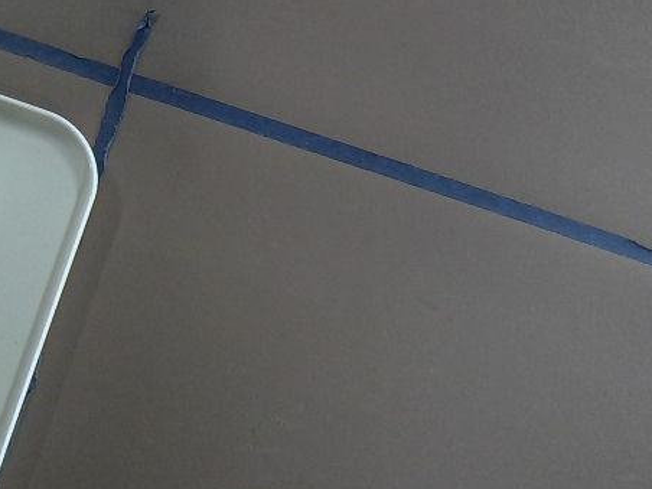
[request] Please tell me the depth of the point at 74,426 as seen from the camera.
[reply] Approximately 0.341 m.
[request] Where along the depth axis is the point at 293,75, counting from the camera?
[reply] Approximately 0.356 m.
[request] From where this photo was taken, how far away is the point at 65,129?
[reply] Approximately 0.334 m.
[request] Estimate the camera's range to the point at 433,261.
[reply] Approximately 0.365 m.
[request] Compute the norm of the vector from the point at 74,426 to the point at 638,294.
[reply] Approximately 0.313 m.
